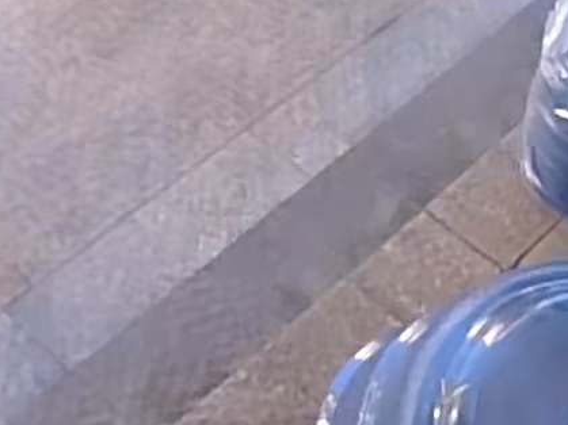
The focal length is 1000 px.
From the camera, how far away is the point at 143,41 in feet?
7.818

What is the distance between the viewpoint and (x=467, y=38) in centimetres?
228.3

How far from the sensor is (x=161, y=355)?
1.909m

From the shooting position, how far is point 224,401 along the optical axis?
1.659 metres

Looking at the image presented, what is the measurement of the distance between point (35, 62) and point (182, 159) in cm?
43.5

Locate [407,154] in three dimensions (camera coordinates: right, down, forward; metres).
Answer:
(0.260, -0.122, 2.109)

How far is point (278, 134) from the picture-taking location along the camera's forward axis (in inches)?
85.13

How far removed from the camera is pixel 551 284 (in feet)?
2.535

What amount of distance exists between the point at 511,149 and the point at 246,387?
2.130 ft

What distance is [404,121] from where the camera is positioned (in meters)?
2.116

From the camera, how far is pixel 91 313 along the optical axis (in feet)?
6.424

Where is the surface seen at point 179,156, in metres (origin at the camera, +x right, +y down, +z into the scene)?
(-0.205, -0.115, 2.182)

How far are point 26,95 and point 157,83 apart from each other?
27.1 cm

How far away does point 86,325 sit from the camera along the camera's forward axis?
194.3 centimetres

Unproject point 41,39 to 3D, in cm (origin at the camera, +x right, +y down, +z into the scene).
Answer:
(-51.8, -38.1, 241.2)
